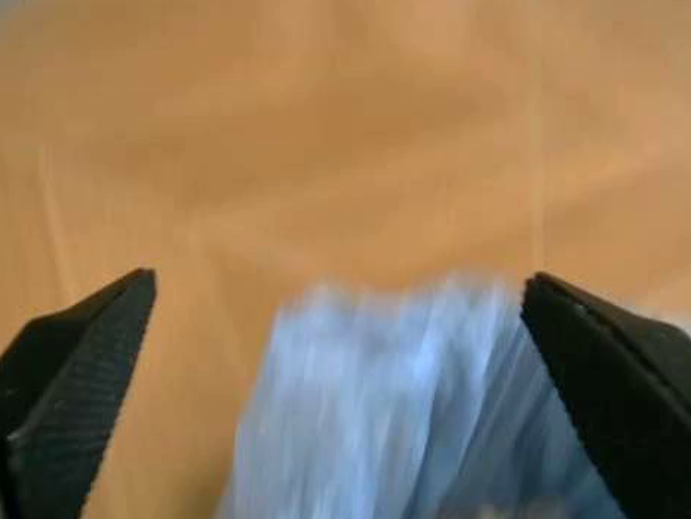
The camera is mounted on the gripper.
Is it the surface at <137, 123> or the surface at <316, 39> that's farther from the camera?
The surface at <316, 39>.
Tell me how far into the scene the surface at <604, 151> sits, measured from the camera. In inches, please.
29.7 inches.
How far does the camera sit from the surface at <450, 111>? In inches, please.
28.8 inches.
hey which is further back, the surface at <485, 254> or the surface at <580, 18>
The surface at <580, 18>.
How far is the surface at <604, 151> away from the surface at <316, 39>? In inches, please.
17.8 inches.
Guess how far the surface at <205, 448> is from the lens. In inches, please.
16.2 inches.
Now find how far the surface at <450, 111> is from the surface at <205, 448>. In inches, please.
20.1 inches.
